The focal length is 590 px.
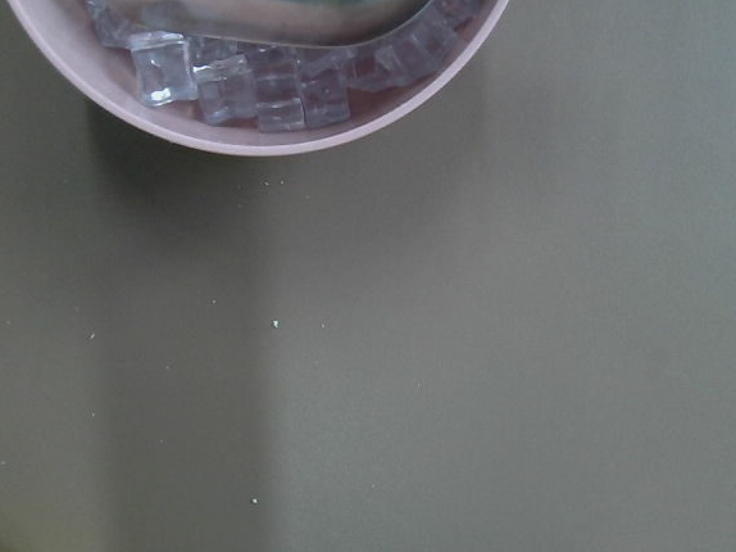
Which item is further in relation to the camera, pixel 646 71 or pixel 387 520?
pixel 387 520

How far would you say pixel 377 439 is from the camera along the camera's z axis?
1.073 feet

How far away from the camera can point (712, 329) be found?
12.79 inches

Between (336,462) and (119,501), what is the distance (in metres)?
0.122

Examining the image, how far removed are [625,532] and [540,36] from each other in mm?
273

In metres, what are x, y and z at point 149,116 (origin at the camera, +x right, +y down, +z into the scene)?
(-0.085, -0.062, 0.226)

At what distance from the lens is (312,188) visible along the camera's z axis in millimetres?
312

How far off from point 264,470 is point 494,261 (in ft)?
0.556

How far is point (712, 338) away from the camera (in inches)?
12.81

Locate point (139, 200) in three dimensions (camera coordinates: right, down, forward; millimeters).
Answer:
(-121, -40, 310)

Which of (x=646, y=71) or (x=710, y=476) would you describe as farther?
(x=710, y=476)

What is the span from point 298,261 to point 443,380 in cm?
10.2

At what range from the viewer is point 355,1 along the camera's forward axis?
210 mm

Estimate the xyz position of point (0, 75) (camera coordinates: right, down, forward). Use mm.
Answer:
(-192, -105, 302)

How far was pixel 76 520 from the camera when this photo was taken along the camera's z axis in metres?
0.328

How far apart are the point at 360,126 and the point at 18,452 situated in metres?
0.265

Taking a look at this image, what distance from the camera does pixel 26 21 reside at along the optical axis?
207 mm

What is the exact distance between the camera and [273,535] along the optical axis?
33.1 cm

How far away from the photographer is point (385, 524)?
0.332 metres
